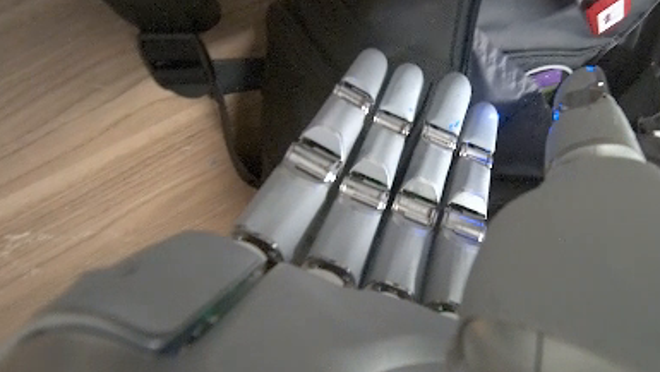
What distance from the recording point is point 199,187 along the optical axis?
1.225 feet

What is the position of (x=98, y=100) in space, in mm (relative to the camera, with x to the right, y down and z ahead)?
(-137, -48, 280)

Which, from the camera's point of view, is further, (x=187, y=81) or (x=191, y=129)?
(x=191, y=129)

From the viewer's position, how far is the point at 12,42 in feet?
0.789

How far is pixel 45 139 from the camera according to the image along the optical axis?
0.289 m

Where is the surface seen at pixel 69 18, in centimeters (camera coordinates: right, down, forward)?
(-12.9, -8.0, 24.0)

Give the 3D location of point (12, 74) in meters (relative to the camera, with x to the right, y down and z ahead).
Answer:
(-0.162, -0.054, 0.253)

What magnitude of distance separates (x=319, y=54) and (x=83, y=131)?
0.173m

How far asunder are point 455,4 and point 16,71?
0.234m

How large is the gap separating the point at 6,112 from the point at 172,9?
11.5 centimetres

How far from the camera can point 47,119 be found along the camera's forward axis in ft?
0.913

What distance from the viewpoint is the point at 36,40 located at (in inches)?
9.57

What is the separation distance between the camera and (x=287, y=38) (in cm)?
22.1

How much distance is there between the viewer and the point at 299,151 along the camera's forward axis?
107 millimetres

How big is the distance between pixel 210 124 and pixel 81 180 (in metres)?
0.093

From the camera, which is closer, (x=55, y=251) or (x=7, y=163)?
(x=7, y=163)

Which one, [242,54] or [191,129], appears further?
[191,129]

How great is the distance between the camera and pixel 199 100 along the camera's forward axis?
30.6cm

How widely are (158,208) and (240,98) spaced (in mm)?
129

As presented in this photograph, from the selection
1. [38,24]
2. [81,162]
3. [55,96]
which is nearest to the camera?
[38,24]

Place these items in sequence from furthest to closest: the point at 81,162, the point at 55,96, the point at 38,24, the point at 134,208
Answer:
the point at 134,208 > the point at 81,162 > the point at 55,96 > the point at 38,24

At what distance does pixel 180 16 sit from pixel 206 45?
3.7 centimetres

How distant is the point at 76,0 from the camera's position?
23.5cm
